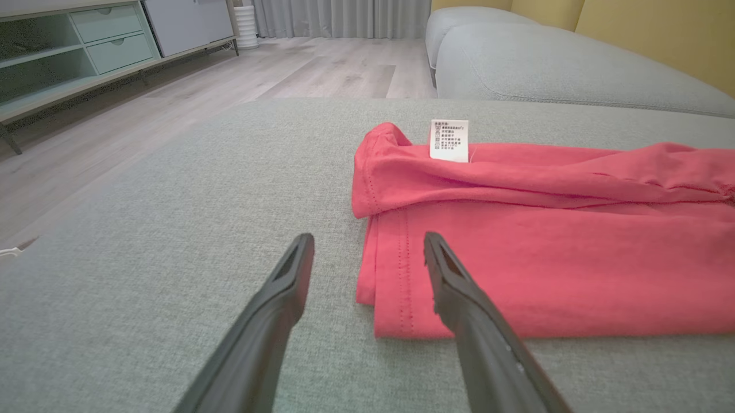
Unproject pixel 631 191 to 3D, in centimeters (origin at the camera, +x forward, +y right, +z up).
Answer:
(17.1, 16.6, 1.7)

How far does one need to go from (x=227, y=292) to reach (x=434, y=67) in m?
1.76

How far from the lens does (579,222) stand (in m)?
0.16

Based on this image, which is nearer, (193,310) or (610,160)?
(193,310)

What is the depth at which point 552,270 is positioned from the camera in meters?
0.15

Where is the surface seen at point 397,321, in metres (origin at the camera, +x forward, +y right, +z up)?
(0.126, 0.013, -0.046)

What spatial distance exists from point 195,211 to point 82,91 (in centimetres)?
209.6

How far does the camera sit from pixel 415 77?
1854mm

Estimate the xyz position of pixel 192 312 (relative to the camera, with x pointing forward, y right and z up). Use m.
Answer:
(0.145, -0.091, -0.049)

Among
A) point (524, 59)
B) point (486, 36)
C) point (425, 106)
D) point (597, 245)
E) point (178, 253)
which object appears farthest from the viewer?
point (486, 36)

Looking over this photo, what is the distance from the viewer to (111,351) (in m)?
0.13

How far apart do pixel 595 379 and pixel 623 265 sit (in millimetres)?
66

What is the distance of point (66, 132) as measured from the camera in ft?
4.07

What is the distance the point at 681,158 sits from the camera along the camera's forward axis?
7.48 inches

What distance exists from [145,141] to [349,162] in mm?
1304

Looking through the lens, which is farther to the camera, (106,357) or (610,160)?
(610,160)

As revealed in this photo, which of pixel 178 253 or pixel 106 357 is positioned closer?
pixel 106 357

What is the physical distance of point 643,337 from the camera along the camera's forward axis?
0.411 feet

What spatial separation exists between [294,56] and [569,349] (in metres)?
2.81

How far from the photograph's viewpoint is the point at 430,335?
4.88 inches

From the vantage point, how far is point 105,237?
19.0 centimetres

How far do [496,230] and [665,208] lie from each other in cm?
12.2

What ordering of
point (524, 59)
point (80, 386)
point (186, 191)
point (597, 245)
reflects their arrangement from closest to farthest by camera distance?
point (80, 386), point (597, 245), point (186, 191), point (524, 59)
